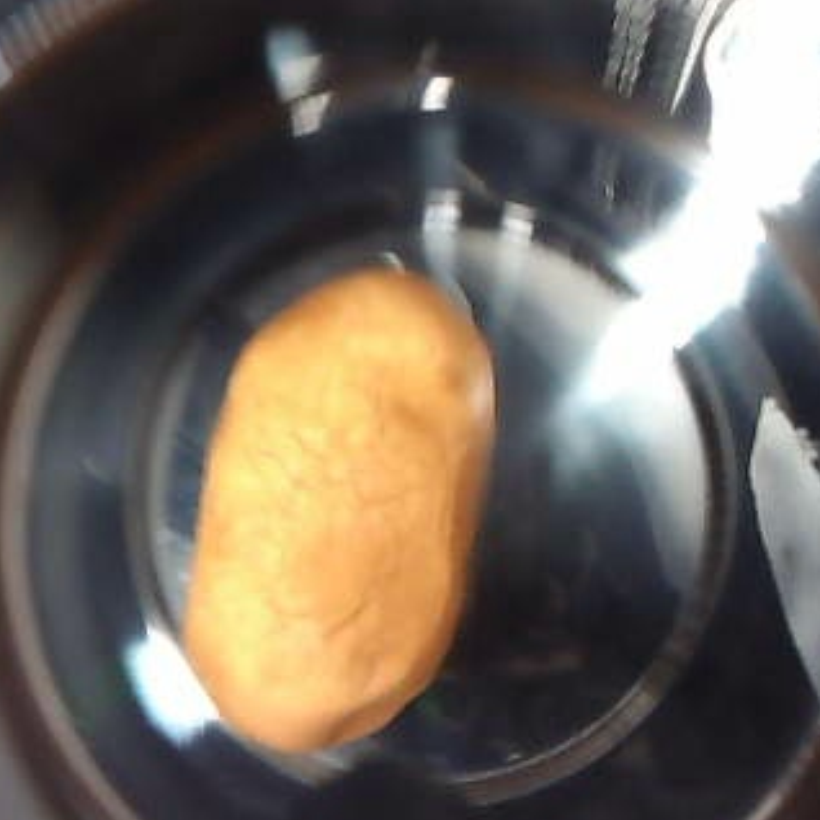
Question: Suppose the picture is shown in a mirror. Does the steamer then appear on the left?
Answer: yes

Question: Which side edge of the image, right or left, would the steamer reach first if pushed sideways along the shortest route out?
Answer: right

